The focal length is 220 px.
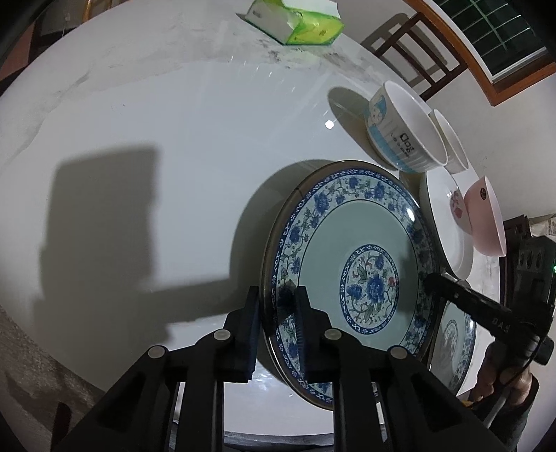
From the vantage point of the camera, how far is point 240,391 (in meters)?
0.107

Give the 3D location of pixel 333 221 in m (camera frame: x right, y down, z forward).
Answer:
(0.041, -0.003, 0.155)

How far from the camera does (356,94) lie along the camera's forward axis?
10.02 inches

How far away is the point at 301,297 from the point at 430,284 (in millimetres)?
155

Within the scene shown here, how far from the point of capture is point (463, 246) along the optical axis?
0.254m

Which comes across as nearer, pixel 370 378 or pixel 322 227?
pixel 370 378

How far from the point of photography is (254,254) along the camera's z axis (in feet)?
0.449

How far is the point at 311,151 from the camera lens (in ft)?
0.595

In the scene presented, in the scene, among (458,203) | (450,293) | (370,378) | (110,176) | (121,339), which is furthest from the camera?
(458,203)

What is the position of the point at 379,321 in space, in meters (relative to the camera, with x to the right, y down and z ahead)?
(0.085, 0.079, 0.155)

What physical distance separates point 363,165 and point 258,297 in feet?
0.434

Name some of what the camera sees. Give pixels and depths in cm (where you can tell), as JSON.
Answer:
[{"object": "round white table", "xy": [173, 146], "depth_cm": 13.3}, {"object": "blue floral plate", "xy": [354, 265], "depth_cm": 15.9}, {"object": "green tissue pack", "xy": [298, 22]}]

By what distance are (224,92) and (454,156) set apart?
0.312m

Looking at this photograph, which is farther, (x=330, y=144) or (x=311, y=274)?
(x=330, y=144)

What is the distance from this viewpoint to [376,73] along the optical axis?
0.333 meters

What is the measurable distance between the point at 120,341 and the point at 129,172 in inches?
4.15

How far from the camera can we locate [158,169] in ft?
0.410

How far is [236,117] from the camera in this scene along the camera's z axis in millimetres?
161
